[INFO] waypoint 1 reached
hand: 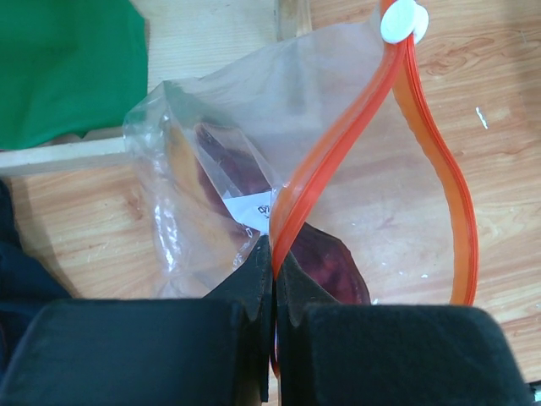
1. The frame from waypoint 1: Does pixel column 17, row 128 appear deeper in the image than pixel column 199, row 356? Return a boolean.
true
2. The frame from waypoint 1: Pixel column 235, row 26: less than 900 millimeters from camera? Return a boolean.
true
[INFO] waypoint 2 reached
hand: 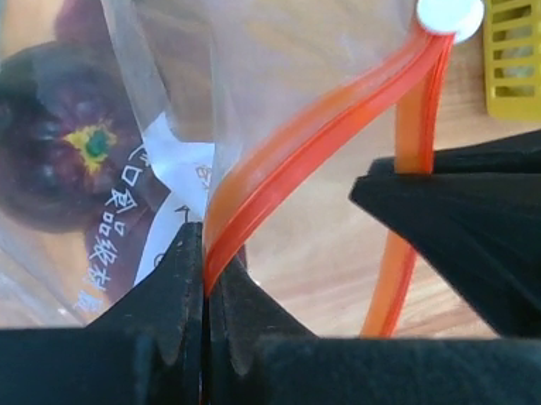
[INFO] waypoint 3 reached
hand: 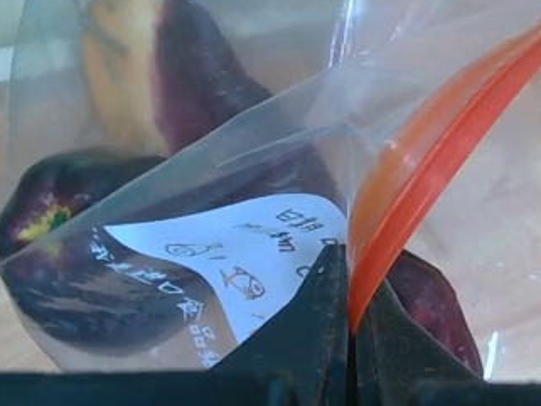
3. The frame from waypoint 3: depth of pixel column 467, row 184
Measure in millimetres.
376 millimeters
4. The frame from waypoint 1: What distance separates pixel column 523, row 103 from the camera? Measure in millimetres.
365 millimeters
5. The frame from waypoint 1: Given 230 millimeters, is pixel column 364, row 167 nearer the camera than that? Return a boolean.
false
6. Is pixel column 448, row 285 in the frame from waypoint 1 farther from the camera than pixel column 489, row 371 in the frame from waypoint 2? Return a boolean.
true
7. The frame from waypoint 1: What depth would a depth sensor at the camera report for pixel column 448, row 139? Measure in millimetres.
366 millimeters
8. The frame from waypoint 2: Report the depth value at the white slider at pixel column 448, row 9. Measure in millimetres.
144 millimeters
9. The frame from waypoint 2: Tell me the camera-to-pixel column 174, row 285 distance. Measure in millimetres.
102 millimeters
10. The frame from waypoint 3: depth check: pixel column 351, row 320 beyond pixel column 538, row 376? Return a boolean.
false
